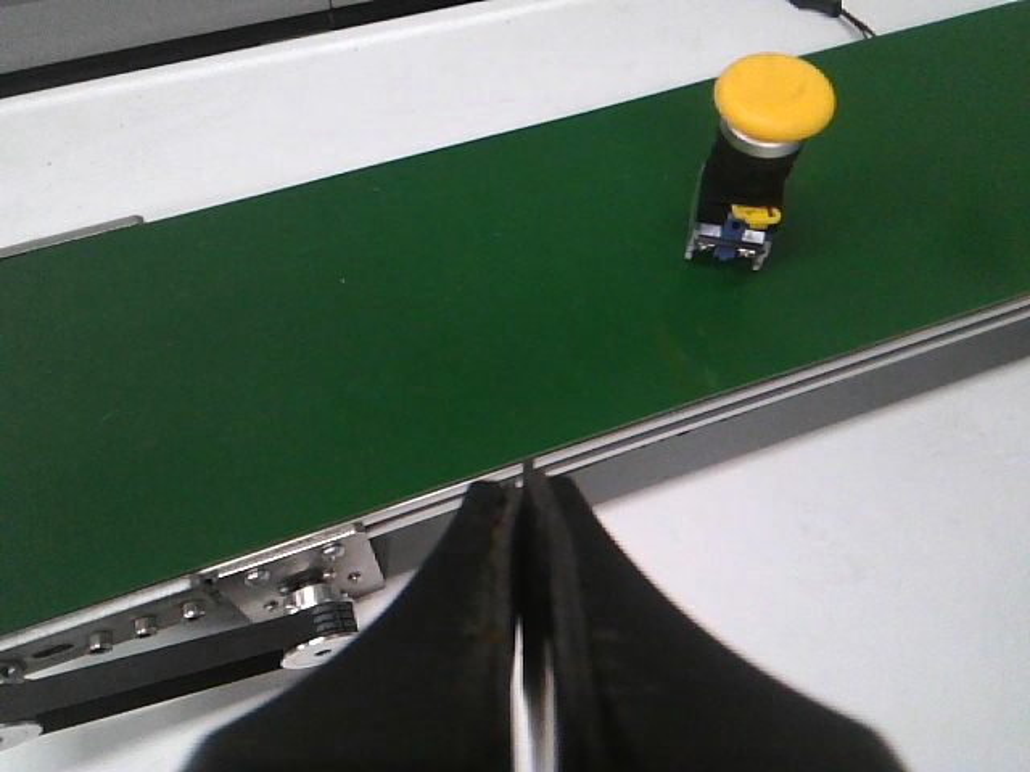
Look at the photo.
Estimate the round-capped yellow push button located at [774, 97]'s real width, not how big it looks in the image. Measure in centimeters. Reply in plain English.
Just about 3.7 cm.

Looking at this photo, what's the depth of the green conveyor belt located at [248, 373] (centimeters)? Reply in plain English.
I'd say 28.8 cm.

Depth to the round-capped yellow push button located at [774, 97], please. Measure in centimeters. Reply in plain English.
It's roughly 25.5 cm from the lens.

